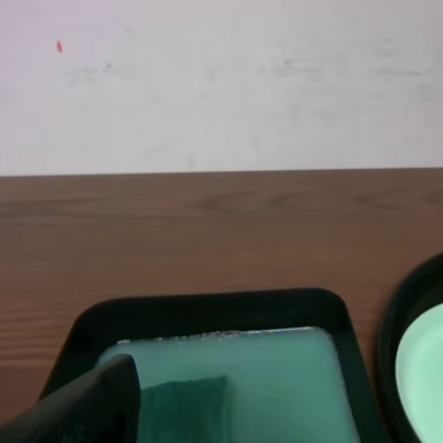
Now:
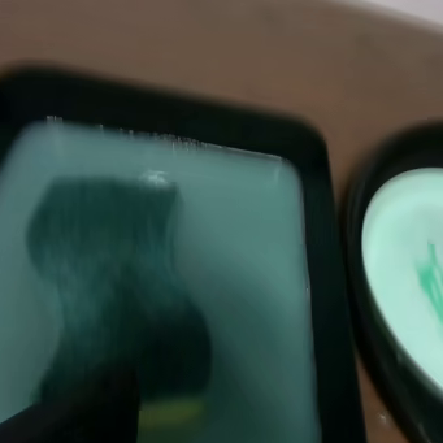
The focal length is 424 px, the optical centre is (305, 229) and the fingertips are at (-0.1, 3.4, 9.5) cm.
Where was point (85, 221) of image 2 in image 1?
[155, 427]
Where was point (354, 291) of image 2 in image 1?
out of view
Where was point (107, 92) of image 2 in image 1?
[161, 310]
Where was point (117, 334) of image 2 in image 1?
out of view
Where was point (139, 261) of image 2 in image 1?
out of view
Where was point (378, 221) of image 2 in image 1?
[411, 362]
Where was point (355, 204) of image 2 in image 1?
[384, 353]
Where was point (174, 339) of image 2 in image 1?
out of view
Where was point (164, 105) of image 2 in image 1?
[207, 309]
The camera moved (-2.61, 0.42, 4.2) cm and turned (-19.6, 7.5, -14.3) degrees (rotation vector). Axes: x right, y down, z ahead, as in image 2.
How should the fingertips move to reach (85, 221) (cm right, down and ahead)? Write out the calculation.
In image 1: (155, 427)
Lens distortion: small
Corrected for the turn = (155, 427) rotated by (19.6, -7.5, 14.3) degrees = (78, 229)
Parallax in y = 229 - 221 = 8 px, too small to triangulate
Depth by eye ≈ 20.4 cm
Right of the camera = (x - centre x) · depth / focal length = (85 - 305) · 20.4 / 424 = -10.6 cm
Down from the camera = (y - centre y) · depth / focal length = (221 - 229) · 20.4 / 424 = -0.4 cm
Offset = (right, down, depth) - fingertips = (-10.6, -0.4, 20.4) - (-0.1, 3.4, 9.5) = (-10.5, -3.8, 10.9) cm
Between the fingers? no
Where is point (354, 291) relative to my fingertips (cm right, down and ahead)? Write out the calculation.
In image 1: out of view, so can't triangulate
Depth by eye ≈ 23.3 cm
Right of the camera = (x - centre x) · depth / focal length = (354 - 305) · 23.3 / 424 = 2.7 cm
Down from the camera = (y - centre y) · depth / focal length = (291 - 229) · 23.3 / 424 = 3.4 cm
Offset = (right, down, depth) - fingertips = (2.7, 3.4, 23.3) - (-0.1, 3.4, 9.5) = (2.8, 0.0, 13.8) cm
Between the fingers? no
